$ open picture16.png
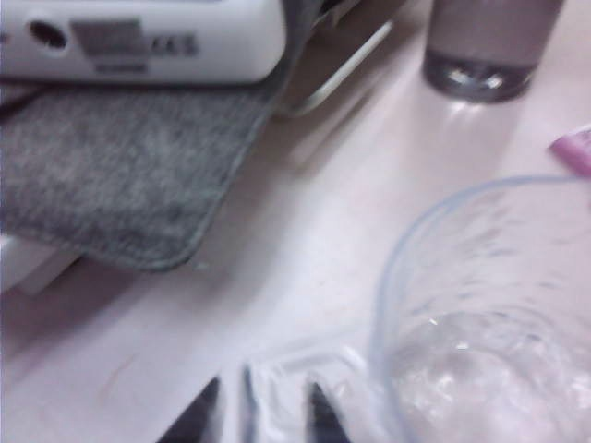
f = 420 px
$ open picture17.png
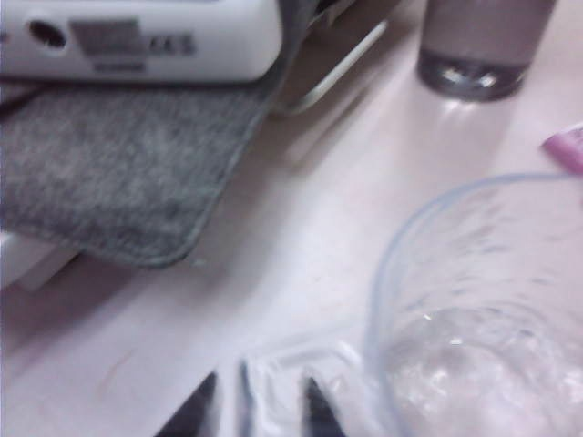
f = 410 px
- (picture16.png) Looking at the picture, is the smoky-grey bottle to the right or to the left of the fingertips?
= right
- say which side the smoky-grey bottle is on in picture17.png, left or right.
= right
